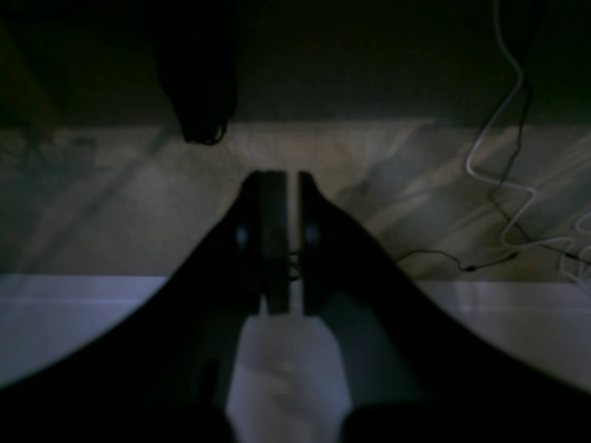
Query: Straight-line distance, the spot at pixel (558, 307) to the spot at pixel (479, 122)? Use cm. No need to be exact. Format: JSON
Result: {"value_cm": 83}
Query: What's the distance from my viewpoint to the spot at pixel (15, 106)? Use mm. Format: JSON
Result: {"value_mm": 674}
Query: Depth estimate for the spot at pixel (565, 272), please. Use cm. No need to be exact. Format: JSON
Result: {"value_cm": 111}
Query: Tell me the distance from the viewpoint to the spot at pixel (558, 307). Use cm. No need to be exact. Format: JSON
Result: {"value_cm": 112}
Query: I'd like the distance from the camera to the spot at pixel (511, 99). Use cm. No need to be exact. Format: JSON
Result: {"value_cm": 64}
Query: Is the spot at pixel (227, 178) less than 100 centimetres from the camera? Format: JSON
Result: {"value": true}
